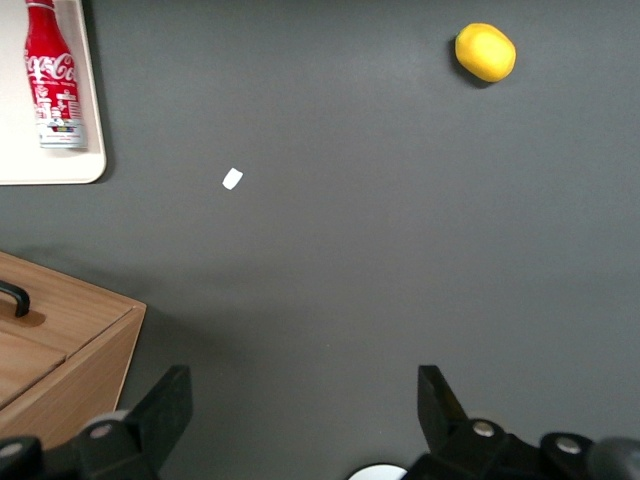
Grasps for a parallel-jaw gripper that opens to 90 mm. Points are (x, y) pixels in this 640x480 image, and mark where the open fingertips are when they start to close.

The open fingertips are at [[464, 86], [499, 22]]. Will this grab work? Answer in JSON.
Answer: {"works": true}

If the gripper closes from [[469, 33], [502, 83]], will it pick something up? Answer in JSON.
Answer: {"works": false, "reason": "finger_hits_object"}

